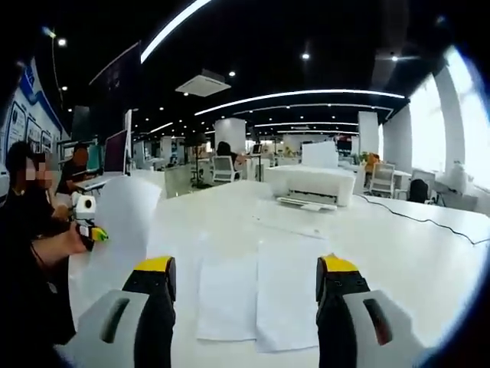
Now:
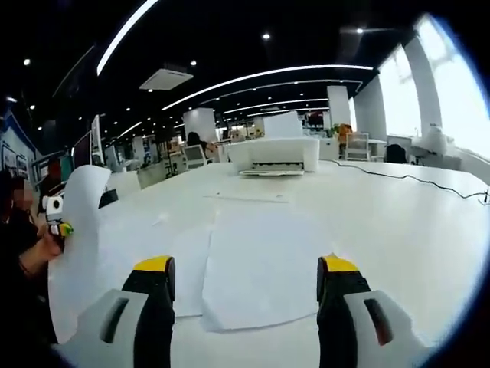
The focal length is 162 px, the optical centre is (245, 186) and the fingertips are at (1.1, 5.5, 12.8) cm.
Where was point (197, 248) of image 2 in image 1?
[243, 276]
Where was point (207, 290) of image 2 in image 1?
[260, 319]
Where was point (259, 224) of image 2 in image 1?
[301, 259]
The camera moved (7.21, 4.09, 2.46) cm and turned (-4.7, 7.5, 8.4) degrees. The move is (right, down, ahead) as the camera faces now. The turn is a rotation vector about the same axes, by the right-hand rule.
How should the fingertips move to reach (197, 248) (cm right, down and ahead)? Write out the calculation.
Match in image 1: (243, 276)
Lens distortion: too large to triangulate
Depth ≈ 25.9 cm
Right of the camera ≈ -8.5 cm
Down from the camera ≈ 10.9 cm
From the fingertips = (right, down, depth) − fingertips = (-8.5, 10.9, 25.9) − (1.1, 5.5, 12.8) = (-9.6, 5.4, 13.1) cm
Between the fingers? no
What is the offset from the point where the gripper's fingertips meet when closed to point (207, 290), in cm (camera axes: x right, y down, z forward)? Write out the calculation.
Match in image 1: (260, 319)
Lens distortion: too large to triangulate
Depth ≈ 16.9 cm
Right of the camera ≈ -4.8 cm
Down from the camera ≈ 13.2 cm
From the fingertips = (right, down, depth) − fingertips = (-4.8, 13.2, 16.9) − (1.1, 5.5, 12.8) = (-5.9, 7.7, 4.1) cm
Between the fingers? no
